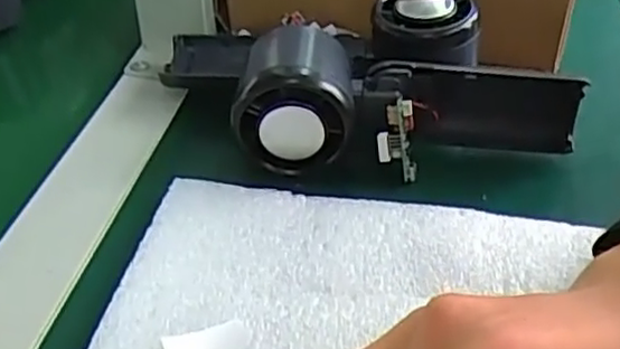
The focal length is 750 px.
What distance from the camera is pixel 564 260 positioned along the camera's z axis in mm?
301

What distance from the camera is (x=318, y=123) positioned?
1.093 feet

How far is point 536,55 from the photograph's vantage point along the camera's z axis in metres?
0.42

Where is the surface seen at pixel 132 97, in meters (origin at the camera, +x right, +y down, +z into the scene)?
(-0.096, -0.042, 0.419)

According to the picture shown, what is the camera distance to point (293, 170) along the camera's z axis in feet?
1.16

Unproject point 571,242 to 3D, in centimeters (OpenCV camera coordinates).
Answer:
(11.0, 2.9, 30.8)

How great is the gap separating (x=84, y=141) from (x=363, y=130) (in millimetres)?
139

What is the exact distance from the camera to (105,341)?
0.27 m

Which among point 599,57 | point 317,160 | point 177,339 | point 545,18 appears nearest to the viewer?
point 177,339

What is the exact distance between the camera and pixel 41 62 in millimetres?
503

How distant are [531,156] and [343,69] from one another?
10.4 cm

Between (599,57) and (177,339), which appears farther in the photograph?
(599,57)

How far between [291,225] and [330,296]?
4.2cm

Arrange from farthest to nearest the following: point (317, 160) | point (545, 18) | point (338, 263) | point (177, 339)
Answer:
point (545, 18)
point (317, 160)
point (338, 263)
point (177, 339)

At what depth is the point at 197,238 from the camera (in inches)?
12.32

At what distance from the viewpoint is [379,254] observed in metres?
0.30

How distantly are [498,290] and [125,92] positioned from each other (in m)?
0.24

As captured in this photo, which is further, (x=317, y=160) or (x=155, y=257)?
(x=317, y=160)

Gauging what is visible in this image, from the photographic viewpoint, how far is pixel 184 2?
0.43 metres

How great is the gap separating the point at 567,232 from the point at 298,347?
12.7cm

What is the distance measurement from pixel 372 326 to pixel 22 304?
0.450 ft

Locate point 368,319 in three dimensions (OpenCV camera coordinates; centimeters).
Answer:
(2.2, 5.4, 28.0)

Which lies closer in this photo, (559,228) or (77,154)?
(559,228)
